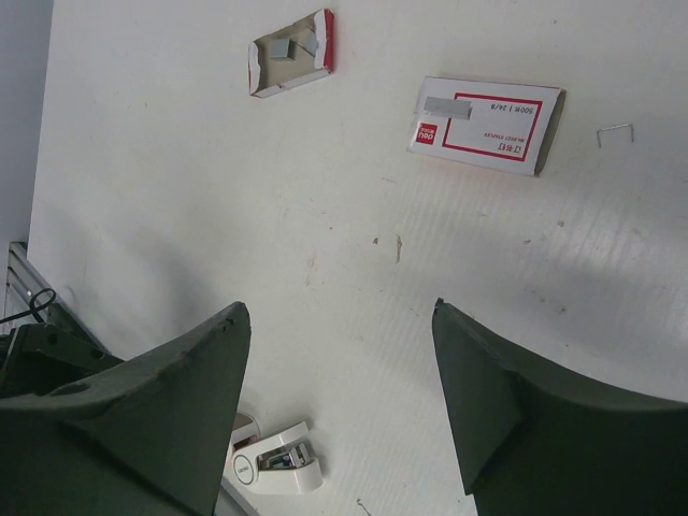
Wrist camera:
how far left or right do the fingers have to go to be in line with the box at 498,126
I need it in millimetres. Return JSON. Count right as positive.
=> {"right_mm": 72}
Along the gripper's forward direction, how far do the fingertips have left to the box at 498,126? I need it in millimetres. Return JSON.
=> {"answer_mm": 91}
